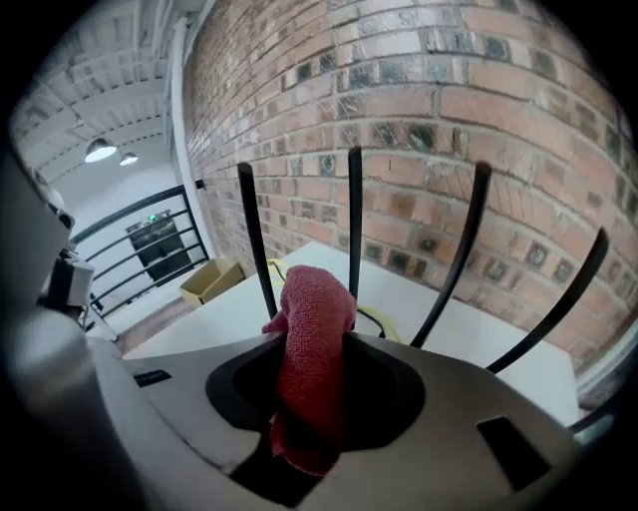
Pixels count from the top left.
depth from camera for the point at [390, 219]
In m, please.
0.292 metres
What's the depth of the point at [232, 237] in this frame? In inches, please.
42.0 inches
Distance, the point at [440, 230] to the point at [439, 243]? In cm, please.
2.6 centimetres
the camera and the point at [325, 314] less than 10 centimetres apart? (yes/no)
yes
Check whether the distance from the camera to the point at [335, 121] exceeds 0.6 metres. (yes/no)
no
